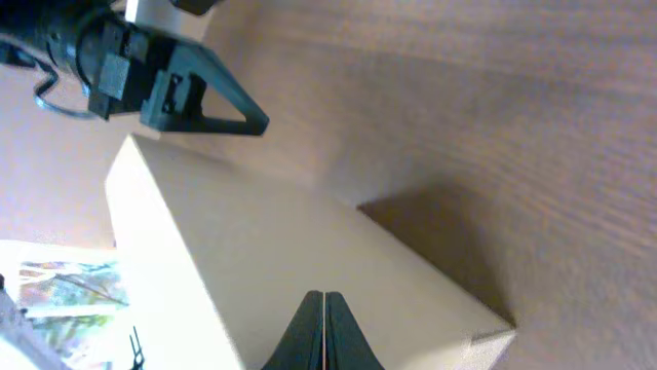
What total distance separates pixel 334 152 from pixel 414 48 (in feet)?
0.49

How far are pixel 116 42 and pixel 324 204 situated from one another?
0.21 meters

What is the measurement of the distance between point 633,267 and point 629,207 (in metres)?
0.04

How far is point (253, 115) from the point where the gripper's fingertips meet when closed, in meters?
0.18

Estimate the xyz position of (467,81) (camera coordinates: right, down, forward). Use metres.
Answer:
(0.136, -0.098, 0.318)

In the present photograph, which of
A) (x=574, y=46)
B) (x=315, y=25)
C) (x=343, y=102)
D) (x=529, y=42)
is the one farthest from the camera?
(x=315, y=25)

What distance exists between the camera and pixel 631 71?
23.4 cm

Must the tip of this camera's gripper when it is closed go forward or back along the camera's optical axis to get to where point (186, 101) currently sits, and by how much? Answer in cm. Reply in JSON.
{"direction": "forward", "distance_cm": 15.3}

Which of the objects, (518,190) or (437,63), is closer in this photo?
(518,190)

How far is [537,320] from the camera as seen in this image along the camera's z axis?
236 millimetres

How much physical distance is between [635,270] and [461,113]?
0.17 m

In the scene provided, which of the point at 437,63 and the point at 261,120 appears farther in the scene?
the point at 437,63

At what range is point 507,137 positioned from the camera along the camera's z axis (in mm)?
281

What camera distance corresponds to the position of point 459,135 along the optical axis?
310 millimetres

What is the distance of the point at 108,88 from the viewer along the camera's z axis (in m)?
0.22

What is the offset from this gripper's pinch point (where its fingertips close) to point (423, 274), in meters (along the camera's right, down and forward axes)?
(0.076, 0.036, 0.164)

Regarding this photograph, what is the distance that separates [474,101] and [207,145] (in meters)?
0.51

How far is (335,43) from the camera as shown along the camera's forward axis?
46.7cm

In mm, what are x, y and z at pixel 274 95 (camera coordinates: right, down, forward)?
(-83, -144, 540)

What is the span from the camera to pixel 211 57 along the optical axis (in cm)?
25.1

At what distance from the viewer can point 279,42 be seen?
0.57 m

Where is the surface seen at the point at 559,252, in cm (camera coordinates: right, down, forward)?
(16.8, 4.9, 23.7)

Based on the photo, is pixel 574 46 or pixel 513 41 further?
pixel 513 41

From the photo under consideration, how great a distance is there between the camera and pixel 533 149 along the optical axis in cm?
26.5

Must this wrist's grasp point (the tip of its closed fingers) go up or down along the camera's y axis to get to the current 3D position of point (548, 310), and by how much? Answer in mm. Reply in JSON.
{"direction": "down", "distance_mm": 55}

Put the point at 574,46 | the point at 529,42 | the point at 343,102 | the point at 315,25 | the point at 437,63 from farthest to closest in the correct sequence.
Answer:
the point at 315,25 > the point at 343,102 > the point at 437,63 > the point at 529,42 > the point at 574,46

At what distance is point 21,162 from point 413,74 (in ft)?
3.05
